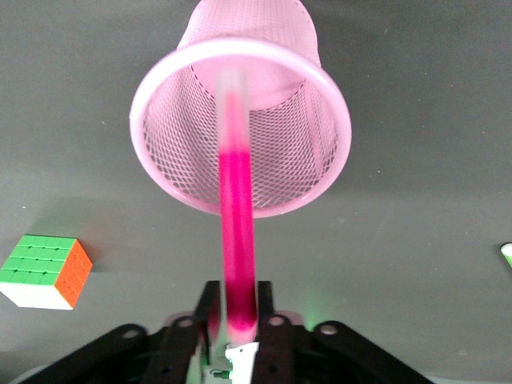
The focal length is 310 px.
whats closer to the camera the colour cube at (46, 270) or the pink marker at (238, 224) the pink marker
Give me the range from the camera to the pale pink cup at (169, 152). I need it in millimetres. ~150 millimetres
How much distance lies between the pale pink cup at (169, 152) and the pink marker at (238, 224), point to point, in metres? ~0.052 metres
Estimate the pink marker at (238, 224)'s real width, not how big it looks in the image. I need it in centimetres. ~1.4 centimetres
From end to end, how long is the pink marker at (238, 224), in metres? ~0.120 metres
